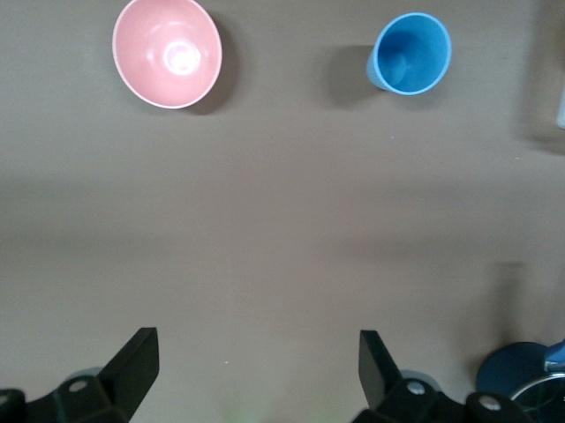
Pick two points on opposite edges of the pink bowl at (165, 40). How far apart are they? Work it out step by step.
Physical size ~ 13.4 cm
Edge pixels: (113, 54), (221, 54)
Size in the image = 221 - 113 = 108 px
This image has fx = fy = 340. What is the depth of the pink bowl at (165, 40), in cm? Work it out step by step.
Depth = focal length * physical size / size in the image = 340 * 13.4 / 108 = 42.2 cm
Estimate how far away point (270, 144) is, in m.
0.502
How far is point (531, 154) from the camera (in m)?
0.498
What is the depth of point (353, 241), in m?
0.541
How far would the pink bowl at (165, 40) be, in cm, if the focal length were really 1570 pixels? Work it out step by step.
Depth = focal length * physical size / size in the image = 1570 * 13.4 / 108 = 194.8 cm
